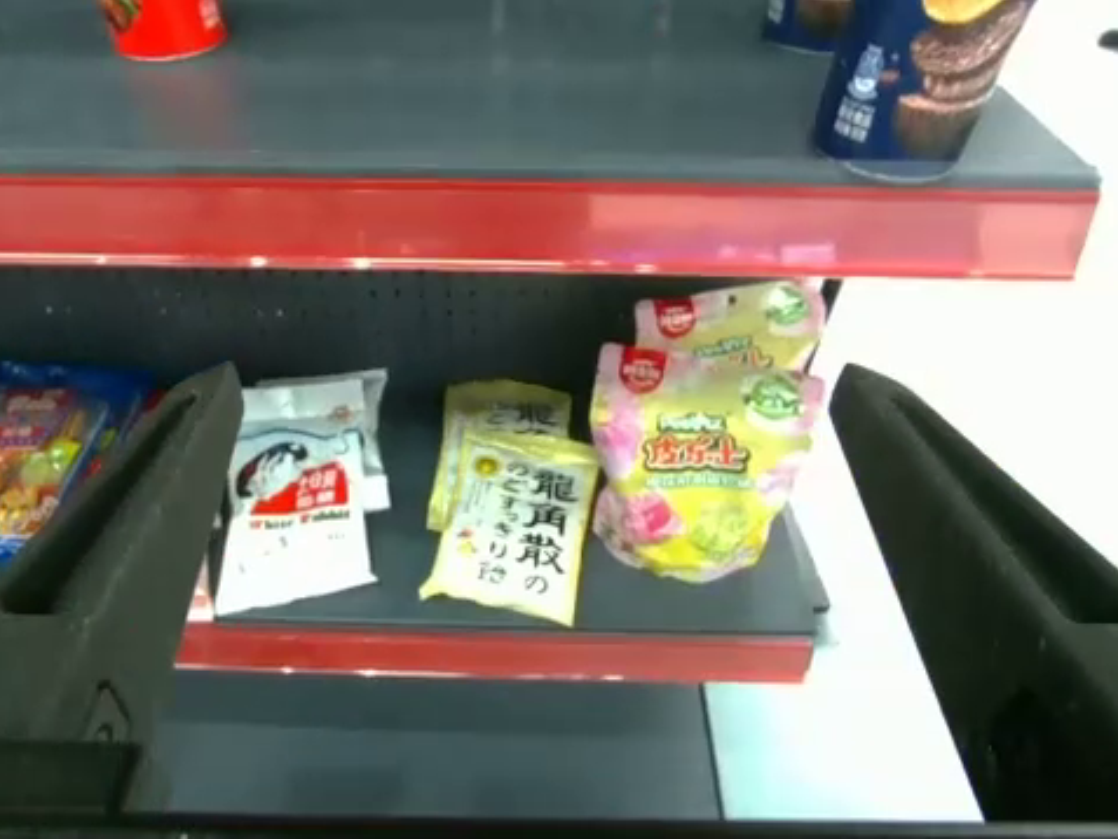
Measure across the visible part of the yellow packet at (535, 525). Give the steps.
Physical size ≈ 11.9 cm
Edges: (453, 511), (585, 535)
Size in pixels = √((585 − 453)² + (535 − 511)²) = 134 px
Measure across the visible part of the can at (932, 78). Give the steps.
Physical size ≈ 6.3 cm
Edges: (842, 38), (985, 102)
Size in pixels = √((985 − 842)² + (102 − 38)²) = 157 px
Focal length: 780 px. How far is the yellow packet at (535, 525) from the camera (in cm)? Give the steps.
Depth = focal length × physical size ÷ size in pixels = 780 × 11.9 ÷ 134 = 69.3 cm
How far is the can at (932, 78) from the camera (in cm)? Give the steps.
Depth = focal length × physical size ÷ size in pixels = 780 × 6.3 ÷ 157 = 31.3 cm
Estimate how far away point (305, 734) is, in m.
0.99
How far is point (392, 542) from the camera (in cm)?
70.7
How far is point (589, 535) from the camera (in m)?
0.71
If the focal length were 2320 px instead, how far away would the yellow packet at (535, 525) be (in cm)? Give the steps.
Depth = focal length × physical size ÷ size in pixels = 2320 × 11.9 ÷ 134 = 206.0 cm
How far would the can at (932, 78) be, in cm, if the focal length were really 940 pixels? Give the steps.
Depth = focal length × physical size ÷ size in pixels = 940 × 6.3 ÷ 157 = 37.7 cm
